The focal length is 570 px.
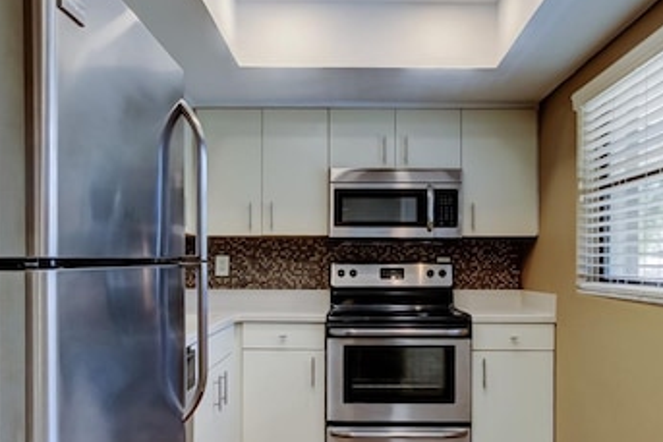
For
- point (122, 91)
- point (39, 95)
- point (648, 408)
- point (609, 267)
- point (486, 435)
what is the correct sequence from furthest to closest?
point (486, 435) → point (609, 267) → point (648, 408) → point (122, 91) → point (39, 95)

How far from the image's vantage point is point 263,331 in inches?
118

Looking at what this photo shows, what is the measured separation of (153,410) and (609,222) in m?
1.93

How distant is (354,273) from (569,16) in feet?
6.17

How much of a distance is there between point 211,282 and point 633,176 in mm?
2420

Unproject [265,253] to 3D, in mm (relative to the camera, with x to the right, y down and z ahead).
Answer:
(-396, 212, 3559)

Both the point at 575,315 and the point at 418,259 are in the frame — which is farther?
the point at 418,259

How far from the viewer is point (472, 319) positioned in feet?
9.47

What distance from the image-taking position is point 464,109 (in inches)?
130

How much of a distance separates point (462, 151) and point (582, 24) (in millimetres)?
1226

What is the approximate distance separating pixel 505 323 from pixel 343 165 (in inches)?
49.7

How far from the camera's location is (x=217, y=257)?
3.56 metres

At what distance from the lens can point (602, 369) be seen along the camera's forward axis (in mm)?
2290

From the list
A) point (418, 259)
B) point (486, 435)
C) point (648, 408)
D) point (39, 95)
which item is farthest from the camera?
point (418, 259)

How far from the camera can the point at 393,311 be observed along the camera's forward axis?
10.8 ft

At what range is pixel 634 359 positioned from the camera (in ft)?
6.58

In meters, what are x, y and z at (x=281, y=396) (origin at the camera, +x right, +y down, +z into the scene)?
(-0.25, 0.93, 2.96)

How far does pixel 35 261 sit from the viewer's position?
33.8 inches

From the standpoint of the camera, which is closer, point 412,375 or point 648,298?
point 648,298

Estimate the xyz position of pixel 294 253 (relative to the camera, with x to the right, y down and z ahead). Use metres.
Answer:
(-0.22, 0.21, 3.55)

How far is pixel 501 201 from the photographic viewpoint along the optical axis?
3.25 metres

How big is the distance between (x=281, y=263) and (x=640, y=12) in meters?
2.33

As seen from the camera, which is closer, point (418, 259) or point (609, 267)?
point (609, 267)
